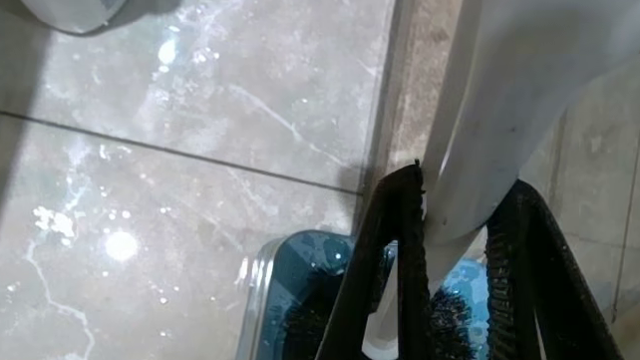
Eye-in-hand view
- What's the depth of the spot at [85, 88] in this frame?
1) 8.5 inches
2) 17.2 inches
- 2) 17.2 inches
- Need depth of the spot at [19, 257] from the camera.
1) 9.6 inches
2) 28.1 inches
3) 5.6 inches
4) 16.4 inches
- 4) 16.4 inches
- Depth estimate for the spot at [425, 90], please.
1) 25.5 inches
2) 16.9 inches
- 2) 16.9 inches
